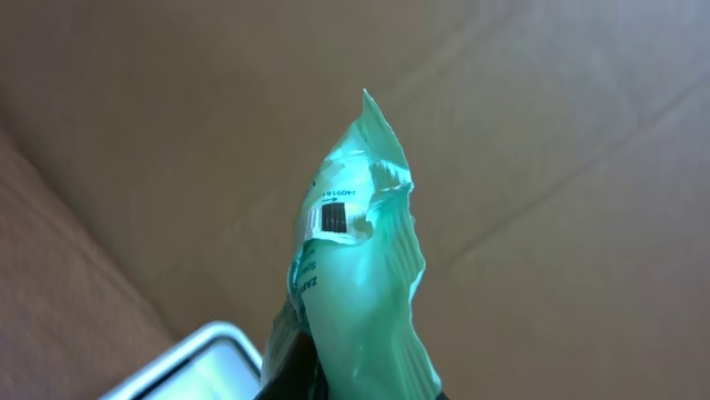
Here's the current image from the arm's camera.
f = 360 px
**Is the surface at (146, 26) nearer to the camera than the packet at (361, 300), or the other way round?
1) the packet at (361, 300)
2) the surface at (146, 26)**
1

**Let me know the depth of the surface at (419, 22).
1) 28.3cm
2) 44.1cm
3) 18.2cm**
1

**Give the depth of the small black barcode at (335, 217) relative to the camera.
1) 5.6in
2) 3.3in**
2

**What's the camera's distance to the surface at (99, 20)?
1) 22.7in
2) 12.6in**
2

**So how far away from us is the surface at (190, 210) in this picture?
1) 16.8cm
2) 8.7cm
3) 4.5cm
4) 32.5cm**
4

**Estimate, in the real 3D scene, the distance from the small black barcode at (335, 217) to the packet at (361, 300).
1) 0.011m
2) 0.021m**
2

